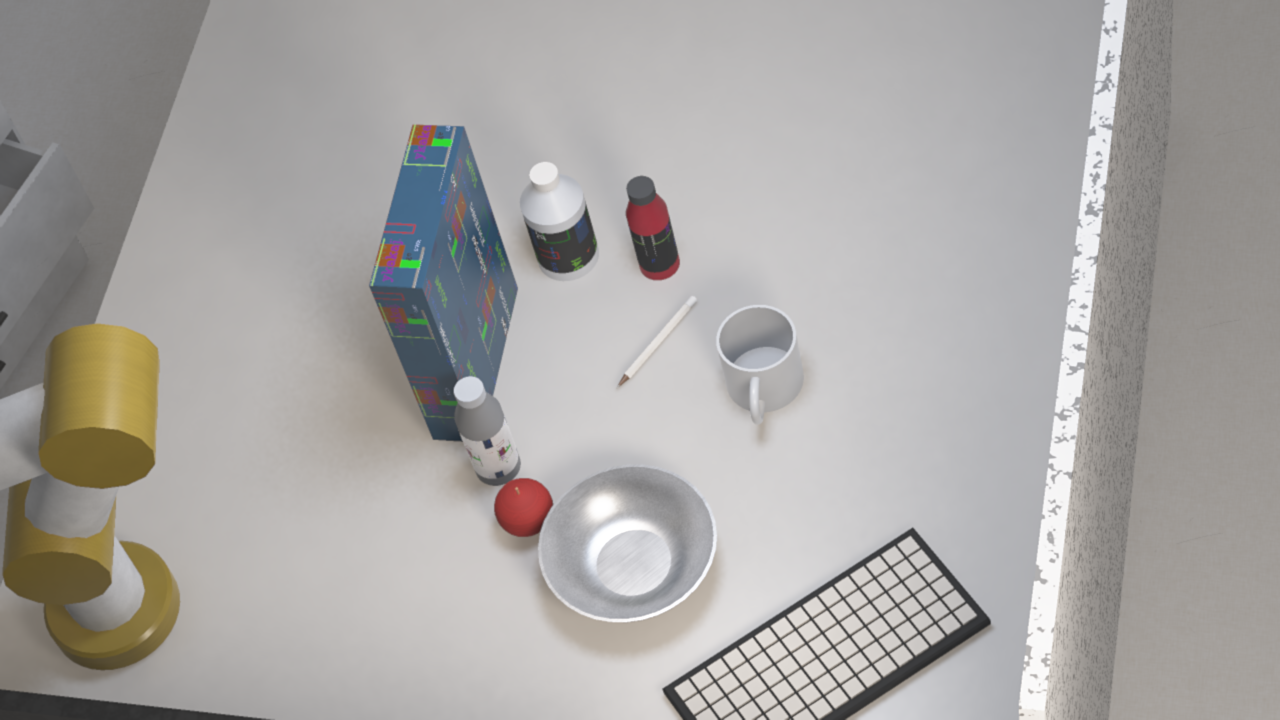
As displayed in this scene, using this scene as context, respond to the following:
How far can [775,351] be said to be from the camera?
276.2 centimetres

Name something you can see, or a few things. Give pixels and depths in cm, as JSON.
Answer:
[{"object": "bottle", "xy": [558, 224], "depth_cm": 277.6}, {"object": "box", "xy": [443, 275], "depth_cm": 258.9}]

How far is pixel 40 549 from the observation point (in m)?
2.496

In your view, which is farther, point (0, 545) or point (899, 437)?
point (0, 545)

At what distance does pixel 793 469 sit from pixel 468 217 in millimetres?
422

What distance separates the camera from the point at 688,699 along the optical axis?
8.332 ft

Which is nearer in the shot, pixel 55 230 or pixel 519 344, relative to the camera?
pixel 519 344

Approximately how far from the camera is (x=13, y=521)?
2531 millimetres

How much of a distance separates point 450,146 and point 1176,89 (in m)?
1.423

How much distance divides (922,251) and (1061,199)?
0.162 metres

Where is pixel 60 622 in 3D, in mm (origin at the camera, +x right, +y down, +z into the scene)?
(-595, 269, 2675)

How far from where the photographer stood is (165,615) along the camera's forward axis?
2.666 meters

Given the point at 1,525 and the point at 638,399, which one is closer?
the point at 638,399

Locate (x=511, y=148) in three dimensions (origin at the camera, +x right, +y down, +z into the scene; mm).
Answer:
(-147, -242, 2977)

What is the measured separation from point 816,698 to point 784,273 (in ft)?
1.705

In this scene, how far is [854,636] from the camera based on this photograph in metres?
2.546

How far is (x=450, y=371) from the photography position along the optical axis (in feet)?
8.681

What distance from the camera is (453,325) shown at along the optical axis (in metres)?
2.632
